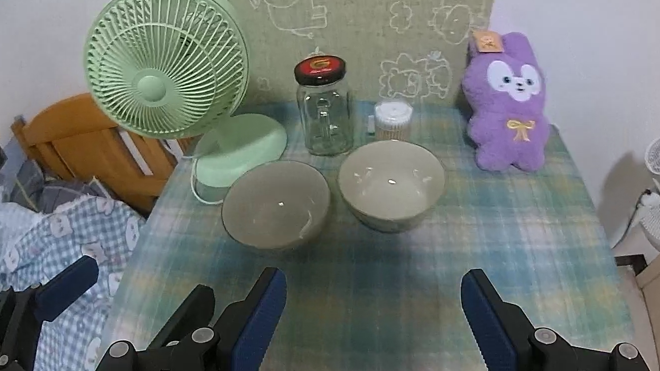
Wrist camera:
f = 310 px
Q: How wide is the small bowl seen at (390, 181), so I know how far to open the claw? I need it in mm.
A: 117 millimeters
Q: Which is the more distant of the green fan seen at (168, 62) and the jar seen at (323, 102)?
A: The jar
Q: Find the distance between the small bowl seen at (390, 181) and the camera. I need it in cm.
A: 39.4 centimeters
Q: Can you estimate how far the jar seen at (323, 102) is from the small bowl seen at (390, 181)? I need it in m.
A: 0.137 meters
